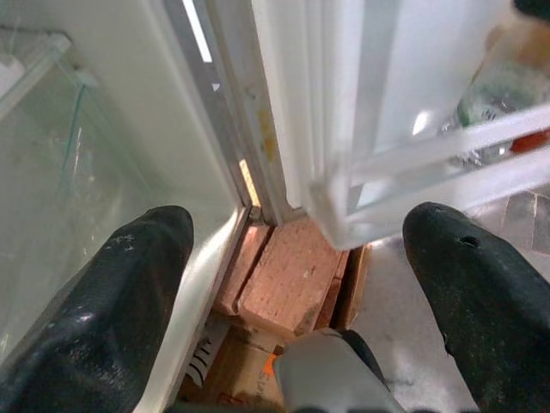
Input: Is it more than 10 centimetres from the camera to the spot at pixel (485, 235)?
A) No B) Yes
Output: A
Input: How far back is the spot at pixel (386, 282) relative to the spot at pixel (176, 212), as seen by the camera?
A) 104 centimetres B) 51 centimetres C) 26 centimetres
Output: B
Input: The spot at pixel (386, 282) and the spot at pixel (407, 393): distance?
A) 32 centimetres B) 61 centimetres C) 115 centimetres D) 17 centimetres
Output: D
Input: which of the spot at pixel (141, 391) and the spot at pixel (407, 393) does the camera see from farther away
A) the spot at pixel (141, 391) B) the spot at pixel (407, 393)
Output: B
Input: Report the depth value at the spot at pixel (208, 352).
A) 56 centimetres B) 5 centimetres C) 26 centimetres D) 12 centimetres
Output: A
